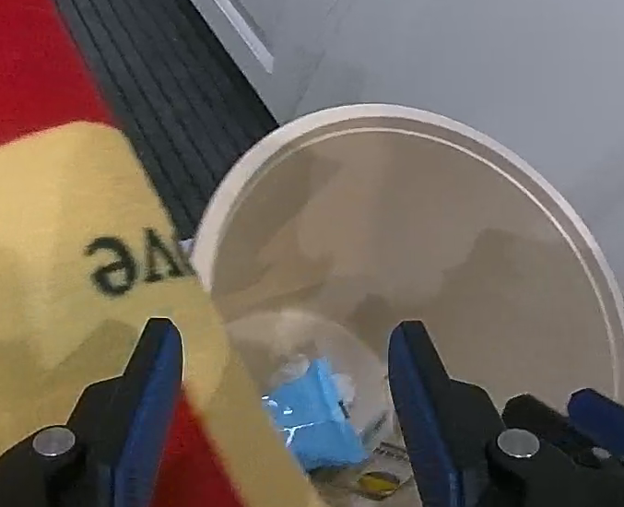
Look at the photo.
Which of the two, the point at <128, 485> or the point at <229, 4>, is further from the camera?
The point at <229, 4>
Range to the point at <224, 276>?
Roughly 0.299 m
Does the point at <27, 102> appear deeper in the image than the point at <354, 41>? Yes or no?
No
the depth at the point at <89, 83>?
Roughly 0.180 m
